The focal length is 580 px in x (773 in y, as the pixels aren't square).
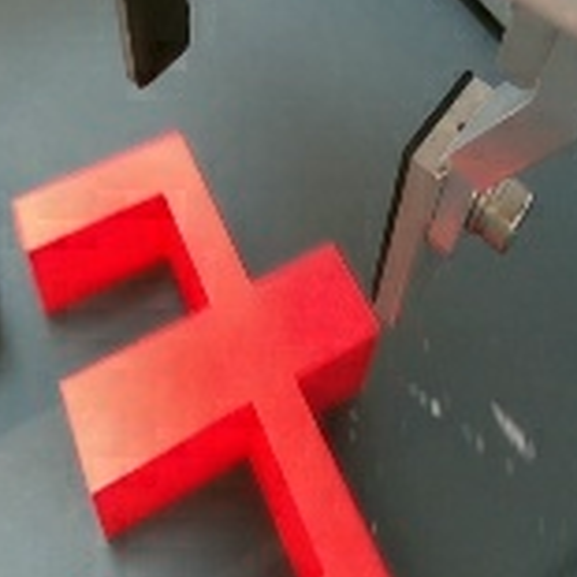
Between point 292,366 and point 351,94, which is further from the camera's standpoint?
point 351,94

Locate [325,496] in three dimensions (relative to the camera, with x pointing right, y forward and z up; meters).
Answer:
(0.010, 0.168, -0.045)

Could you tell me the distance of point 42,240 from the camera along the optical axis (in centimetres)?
19.8

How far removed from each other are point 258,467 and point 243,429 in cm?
1.3

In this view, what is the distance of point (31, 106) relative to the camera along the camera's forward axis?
0.27m

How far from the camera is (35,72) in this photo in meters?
0.28

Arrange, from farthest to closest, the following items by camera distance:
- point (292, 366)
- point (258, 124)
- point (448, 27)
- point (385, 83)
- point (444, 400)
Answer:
point (448, 27) → point (385, 83) → point (258, 124) → point (444, 400) → point (292, 366)

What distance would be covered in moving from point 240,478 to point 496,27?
24.4 cm

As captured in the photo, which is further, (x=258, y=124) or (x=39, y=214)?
(x=258, y=124)

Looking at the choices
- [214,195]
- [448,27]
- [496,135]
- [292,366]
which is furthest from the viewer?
[448,27]

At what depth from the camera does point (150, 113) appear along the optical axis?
27.5 centimetres

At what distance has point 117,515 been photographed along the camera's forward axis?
0.582ft

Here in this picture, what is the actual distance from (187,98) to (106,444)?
15.6 centimetres

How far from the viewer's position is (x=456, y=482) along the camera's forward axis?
0.682ft

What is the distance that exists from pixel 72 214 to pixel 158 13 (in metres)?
0.07

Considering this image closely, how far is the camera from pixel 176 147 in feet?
0.74

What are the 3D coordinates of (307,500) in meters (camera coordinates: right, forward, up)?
(0.005, 0.167, -0.045)

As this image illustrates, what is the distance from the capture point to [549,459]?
21.6 cm

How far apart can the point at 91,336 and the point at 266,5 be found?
7.12 inches

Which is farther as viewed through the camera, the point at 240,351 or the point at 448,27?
the point at 448,27

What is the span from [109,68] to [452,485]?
21.5 centimetres

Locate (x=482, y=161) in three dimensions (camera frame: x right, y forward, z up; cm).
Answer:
(3.4, 10.7, 1.7)

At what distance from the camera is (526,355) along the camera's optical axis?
0.23 meters
